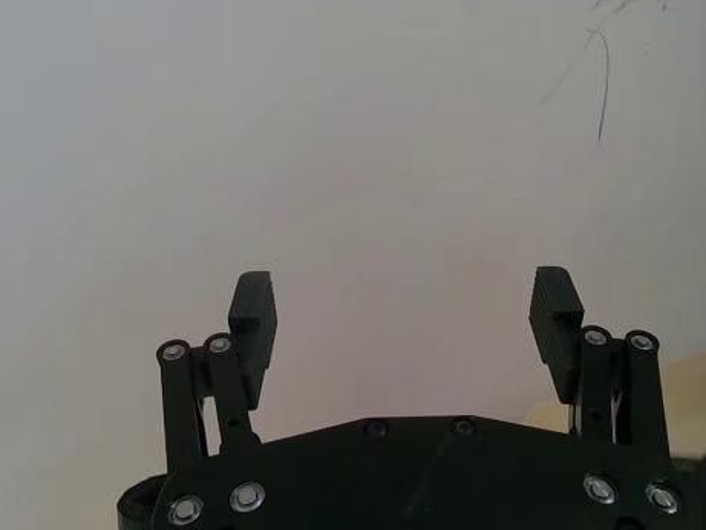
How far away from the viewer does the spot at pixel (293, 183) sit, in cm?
Approximately 47.6 cm.

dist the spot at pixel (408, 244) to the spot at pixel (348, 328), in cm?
Approximately 9.2 cm.

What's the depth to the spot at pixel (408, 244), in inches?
Approximately 21.3 in.

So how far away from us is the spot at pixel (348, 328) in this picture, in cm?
Approximately 52.7 cm.

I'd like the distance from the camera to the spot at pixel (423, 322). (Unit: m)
Approximately 0.562 m.

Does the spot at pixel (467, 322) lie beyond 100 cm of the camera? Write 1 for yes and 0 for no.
0

